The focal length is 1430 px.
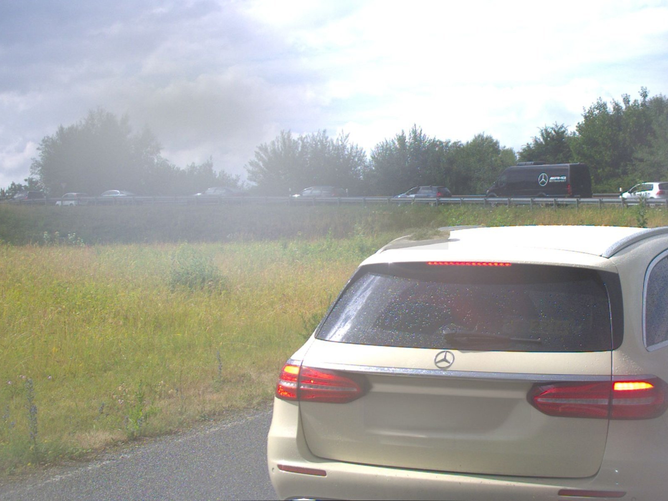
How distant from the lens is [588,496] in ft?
17.3

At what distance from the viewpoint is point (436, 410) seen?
17.7 ft

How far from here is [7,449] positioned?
31.7 ft

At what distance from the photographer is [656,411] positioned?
5.22 m

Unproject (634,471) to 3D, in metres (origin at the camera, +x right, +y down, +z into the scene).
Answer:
(1.09, 0.80, 5.19)

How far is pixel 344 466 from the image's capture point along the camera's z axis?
18.5 feet

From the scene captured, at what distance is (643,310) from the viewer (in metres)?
5.62

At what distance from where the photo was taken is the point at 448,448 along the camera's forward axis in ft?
17.9

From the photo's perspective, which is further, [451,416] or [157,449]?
[157,449]

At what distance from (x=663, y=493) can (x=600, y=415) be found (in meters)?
0.36

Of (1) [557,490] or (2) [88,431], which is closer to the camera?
(1) [557,490]

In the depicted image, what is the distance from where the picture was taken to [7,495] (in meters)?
8.03

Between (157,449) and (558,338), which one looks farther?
(157,449)

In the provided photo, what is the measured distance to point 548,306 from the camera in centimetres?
546

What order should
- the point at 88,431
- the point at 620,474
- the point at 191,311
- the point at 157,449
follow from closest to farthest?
the point at 620,474
the point at 157,449
the point at 88,431
the point at 191,311

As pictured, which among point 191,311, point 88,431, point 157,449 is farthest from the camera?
point 191,311

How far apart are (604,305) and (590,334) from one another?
217 mm

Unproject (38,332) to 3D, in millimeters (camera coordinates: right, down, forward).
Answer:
(-3637, 1006, 17610)

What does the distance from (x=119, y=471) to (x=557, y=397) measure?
410 centimetres

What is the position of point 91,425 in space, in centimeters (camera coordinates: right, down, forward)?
(-189, 135, 1114)

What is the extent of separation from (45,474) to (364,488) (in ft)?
11.3

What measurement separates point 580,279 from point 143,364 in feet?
32.8

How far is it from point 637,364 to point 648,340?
115 millimetres
